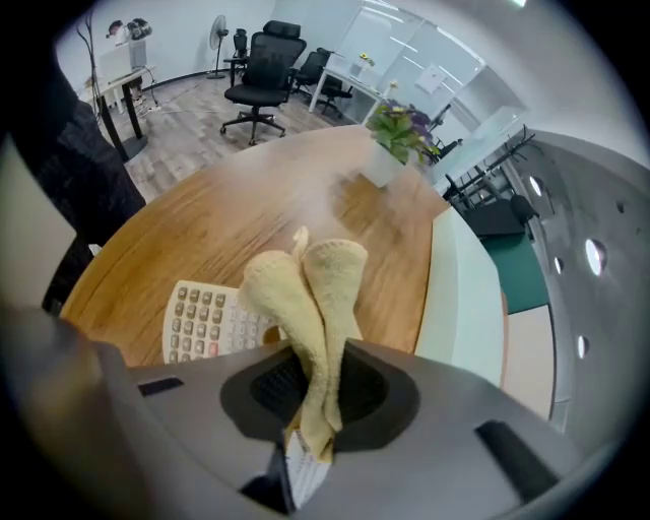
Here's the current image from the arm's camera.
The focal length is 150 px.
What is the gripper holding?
A pale yellow cloth.
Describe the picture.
A gripper holds a pale yellow cloth over a round wooden table with a large-buttoned calculator and a potted plant, in an office with black chairs and desks.
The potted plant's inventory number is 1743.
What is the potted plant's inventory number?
The potted plant's inventory number is 1743.
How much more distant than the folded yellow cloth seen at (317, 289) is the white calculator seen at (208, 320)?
25 millimetres
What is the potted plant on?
The potted plant is on the wooden table.
